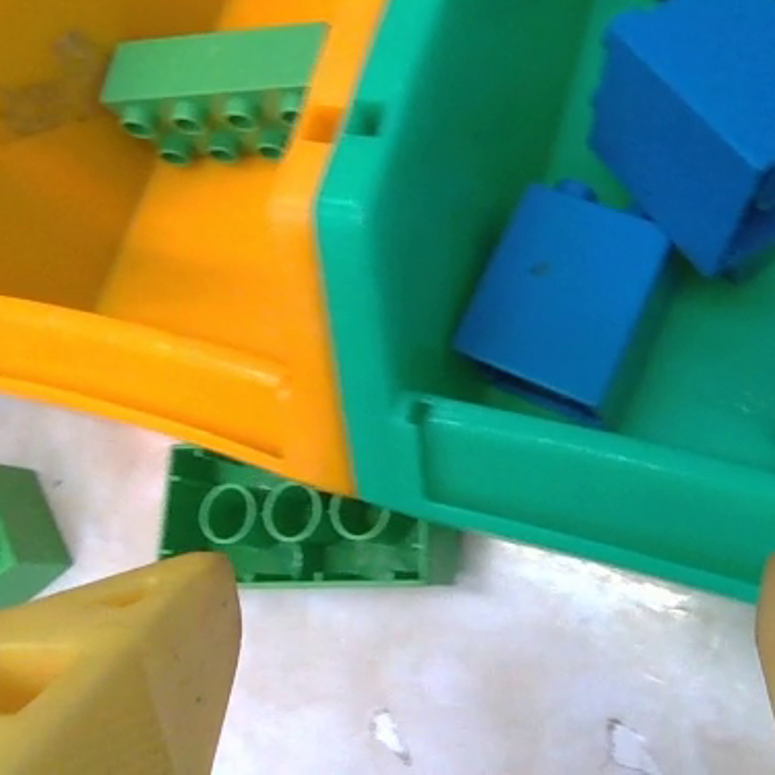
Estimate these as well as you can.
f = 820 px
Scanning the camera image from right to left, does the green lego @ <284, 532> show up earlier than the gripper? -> no
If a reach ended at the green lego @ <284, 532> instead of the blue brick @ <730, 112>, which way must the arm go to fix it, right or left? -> right
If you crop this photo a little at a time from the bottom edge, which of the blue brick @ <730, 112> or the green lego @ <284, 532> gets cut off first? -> the green lego
